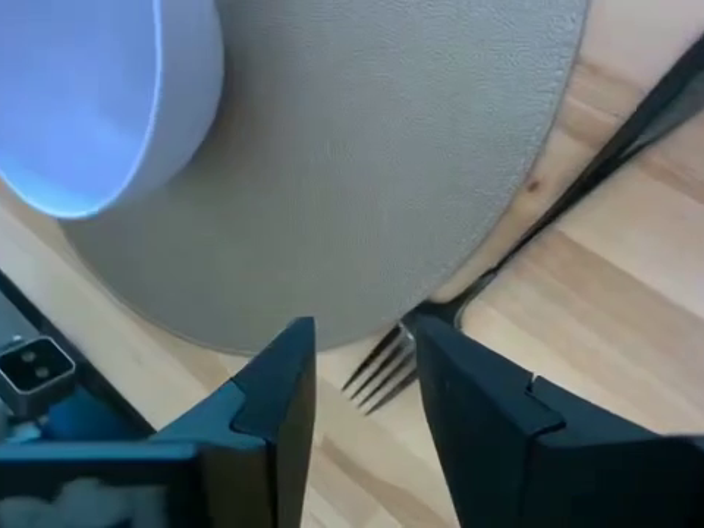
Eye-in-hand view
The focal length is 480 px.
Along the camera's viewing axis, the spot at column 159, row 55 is 16.5 cm out.
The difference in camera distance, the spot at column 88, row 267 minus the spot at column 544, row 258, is 13.9 cm.
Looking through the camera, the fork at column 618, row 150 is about 17.5 cm away.
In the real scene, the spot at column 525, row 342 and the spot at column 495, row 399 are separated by 14.9 cm, point to point.
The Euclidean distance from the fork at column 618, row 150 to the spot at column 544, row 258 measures 4.8 cm.
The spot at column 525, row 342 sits 20.8 cm from the camera.
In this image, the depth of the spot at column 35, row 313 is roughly 38.5 cm.
